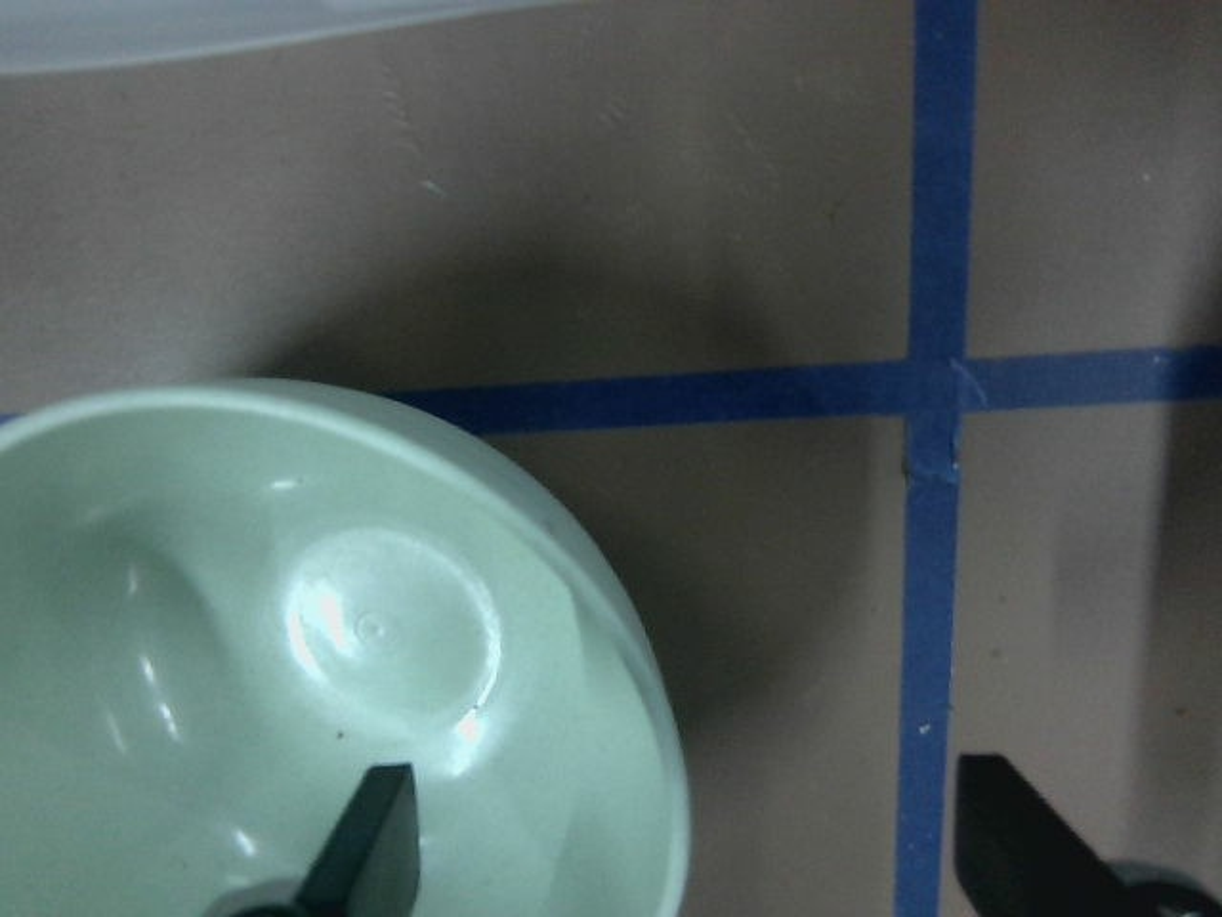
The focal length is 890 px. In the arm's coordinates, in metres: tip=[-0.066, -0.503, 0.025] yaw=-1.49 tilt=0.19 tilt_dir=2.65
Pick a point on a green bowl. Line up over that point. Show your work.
Green bowl: at (277, 587)
Where the gripper would land: (680, 778)
Gap right in the picture ≈ -0.084 m
Gap up in the picture ≈ 0.025 m
Picture right, in the arm's axes = (cos(yaw), sin(yaw)) = (cos(-1.49), sin(-1.49)) = (0.081, -0.997)
Picture up, in the arm's axes = (-sin(yaw), cos(yaw)) = (0.997, 0.081)
Move = gap right * picture right + gap up * picture up = -0.084 * (0.081, -0.997) + 0.025 * (0.997, 0.081) = (0.018, 0.086) m
New position = tip + move = (-0.066, -0.503) + (0.018, 0.086) = (-0.048, -0.417) m
Length of the move = sqrt(0.018^2 + 0.086^2) = 0.088 m
Lined up already (within 0.02 m)? 0.088 >= 0.02, so no
